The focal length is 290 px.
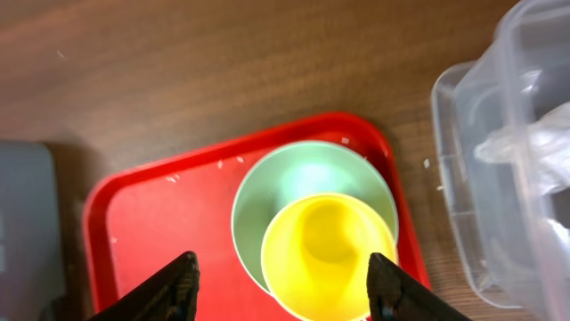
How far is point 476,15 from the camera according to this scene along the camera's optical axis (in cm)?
24.3

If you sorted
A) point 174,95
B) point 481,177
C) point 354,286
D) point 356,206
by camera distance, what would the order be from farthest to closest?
point 174,95
point 481,177
point 354,286
point 356,206

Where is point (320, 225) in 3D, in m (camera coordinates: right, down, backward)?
(0.031, 0.054, -0.240)

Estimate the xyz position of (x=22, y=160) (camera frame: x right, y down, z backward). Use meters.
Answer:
(-0.263, 0.000, -0.290)

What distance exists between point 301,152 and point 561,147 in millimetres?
170

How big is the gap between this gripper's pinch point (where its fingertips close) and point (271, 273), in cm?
8.7

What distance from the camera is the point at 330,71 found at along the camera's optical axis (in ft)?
0.867

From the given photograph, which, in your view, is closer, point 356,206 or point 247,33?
point 356,206

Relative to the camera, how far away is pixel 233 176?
0.889 feet

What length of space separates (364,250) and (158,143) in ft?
0.722

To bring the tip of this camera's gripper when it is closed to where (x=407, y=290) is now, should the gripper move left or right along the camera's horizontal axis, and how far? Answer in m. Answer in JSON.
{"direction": "right", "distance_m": 0.030}

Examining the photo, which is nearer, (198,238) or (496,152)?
(496,152)

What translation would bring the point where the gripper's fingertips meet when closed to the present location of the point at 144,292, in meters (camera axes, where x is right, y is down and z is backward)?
(-0.031, -0.004, 0.029)

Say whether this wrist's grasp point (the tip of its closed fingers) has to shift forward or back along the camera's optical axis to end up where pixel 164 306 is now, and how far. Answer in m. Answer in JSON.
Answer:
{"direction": "back", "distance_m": 0.026}

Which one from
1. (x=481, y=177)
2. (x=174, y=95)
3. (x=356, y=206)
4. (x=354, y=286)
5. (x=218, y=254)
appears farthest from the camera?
(x=174, y=95)

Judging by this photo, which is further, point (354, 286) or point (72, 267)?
point (72, 267)

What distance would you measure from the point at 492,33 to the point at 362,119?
13.1 centimetres

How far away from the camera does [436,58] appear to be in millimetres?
247

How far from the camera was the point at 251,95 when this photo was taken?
0.277m

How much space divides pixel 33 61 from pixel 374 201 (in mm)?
405

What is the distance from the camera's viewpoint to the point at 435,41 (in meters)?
0.248

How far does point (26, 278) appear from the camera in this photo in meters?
0.271

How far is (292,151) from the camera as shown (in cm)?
22.1

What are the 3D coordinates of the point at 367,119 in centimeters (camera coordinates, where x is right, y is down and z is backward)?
(7.5, -3.6, -25.4)

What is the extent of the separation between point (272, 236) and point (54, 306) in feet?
0.897

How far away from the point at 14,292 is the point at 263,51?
319 millimetres

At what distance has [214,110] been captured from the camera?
28.4 centimetres
